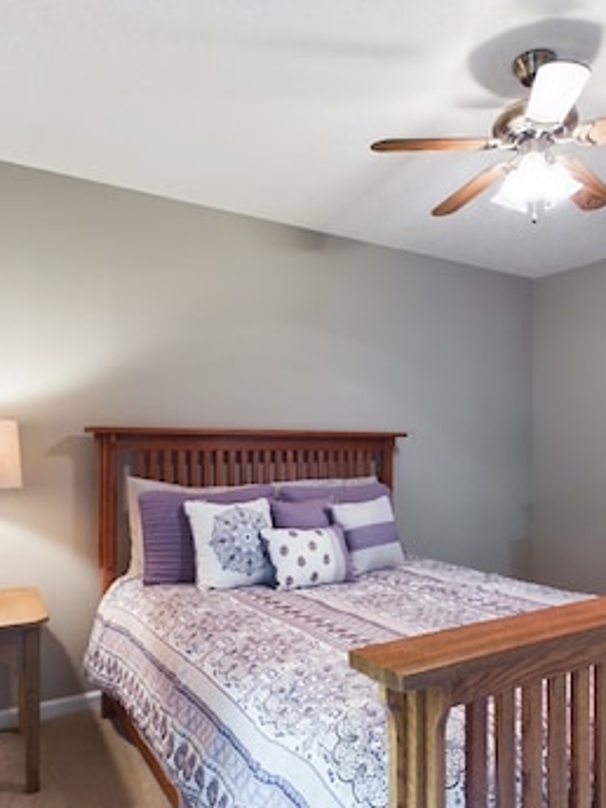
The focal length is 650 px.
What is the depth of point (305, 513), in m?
2.939
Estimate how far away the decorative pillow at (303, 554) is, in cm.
274.6
